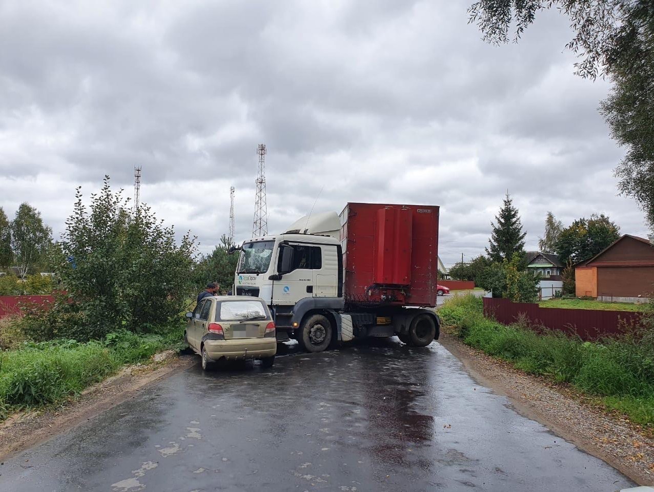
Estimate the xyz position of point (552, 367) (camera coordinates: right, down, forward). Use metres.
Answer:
(4.63, 2.49, 9.90)

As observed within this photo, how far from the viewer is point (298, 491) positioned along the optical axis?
4.14 m

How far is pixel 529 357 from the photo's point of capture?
1081 centimetres

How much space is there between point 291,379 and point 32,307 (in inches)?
300

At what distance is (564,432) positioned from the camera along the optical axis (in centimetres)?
627

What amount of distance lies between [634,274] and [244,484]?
4168cm

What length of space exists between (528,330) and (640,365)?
421 cm

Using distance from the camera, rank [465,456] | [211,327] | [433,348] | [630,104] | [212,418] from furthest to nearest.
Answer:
1. [433,348]
2. [630,104]
3. [211,327]
4. [212,418]
5. [465,456]

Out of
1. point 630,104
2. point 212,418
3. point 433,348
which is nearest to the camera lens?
point 212,418

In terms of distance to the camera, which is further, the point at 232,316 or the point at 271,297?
the point at 271,297

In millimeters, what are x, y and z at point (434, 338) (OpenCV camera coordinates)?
(3123, 2678, 13938)

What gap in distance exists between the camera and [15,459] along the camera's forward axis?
5043 mm

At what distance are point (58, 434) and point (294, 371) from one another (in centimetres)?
478

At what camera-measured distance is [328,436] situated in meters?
5.66

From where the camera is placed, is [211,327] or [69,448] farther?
[211,327]

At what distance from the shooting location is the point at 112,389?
8320 mm

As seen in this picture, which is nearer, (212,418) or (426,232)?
(212,418)

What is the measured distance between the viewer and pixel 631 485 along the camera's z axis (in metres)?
4.54

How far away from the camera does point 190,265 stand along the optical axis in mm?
14438

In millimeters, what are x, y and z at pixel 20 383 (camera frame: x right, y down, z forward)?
(-4484, 2008, 7051)

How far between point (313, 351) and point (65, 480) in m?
8.28

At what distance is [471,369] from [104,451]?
26.6 ft

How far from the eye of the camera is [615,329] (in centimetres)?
1118
